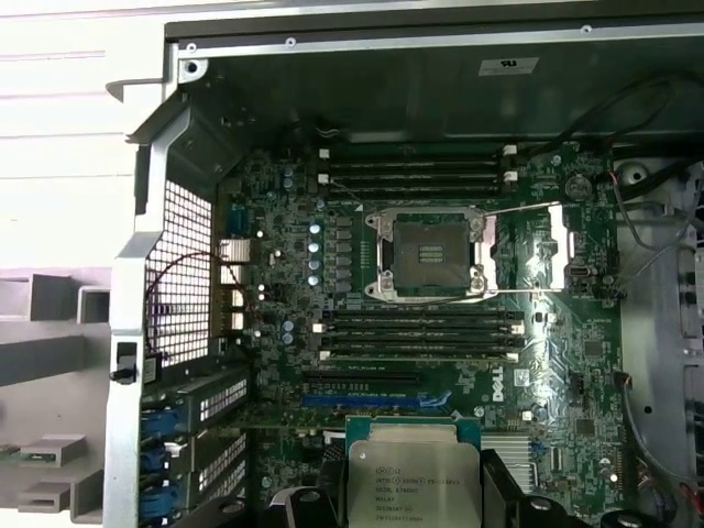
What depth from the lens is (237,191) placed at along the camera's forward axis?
1.097 ft

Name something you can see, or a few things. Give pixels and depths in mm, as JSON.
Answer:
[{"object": "cpu", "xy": [413, 472], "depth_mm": 132}]

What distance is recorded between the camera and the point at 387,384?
335mm

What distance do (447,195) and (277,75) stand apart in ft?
0.533

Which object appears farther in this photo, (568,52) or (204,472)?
(204,472)

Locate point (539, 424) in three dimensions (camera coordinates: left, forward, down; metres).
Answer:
(-0.140, 0.324, 0.116)

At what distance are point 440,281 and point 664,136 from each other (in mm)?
206

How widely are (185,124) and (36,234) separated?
0.265 metres

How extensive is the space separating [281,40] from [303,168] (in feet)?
0.482

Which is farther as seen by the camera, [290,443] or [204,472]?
[290,443]

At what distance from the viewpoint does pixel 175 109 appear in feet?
0.728

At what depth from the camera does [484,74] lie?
0.789ft

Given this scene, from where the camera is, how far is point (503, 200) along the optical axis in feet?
1.109

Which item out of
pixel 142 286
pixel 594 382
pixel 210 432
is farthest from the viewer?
pixel 594 382

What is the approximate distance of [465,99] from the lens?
27.4 cm

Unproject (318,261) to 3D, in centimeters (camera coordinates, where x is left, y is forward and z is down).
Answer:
(2.7, 34.2, -0.6)

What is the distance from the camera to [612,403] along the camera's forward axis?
0.321 metres

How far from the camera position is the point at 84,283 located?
0.380m
